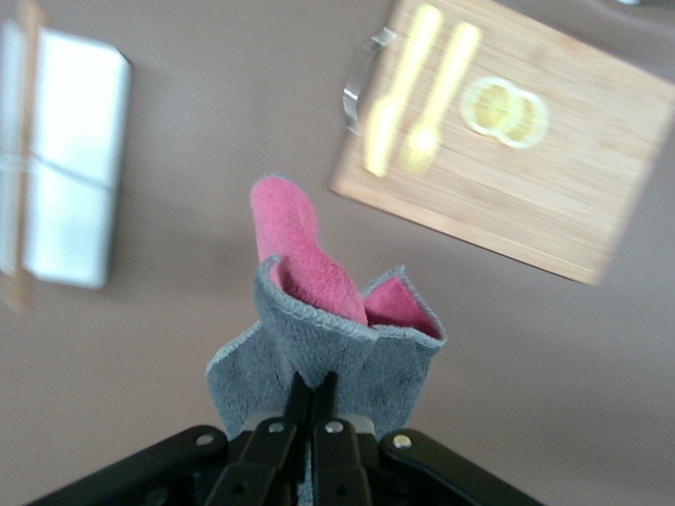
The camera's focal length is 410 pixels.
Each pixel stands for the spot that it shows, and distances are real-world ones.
Now find how far the point at x=531, y=39 is from the point at x=639, y=483. A rough figure will do. Spell it out.

Fifty-nine centimetres

Would you say the point at x=441, y=339 or the point at x=531, y=39 is farther from the camera?

The point at x=531, y=39

Tell me the distance from the viewpoint to the point at x=639, y=483. A rough figure will do. Spell it out.

Fifty-six centimetres

Camera-to-point at x=623, y=305 range? A rough figure will do. Spell it out.

Fifty-one centimetres

Hey, which is nearer the camera, the point at x=239, y=51 or the point at x=637, y=482?

The point at x=239, y=51

Say whether the point at x=619, y=466 is located less than 100 centimetres from the camera that shot this. True or false?

True

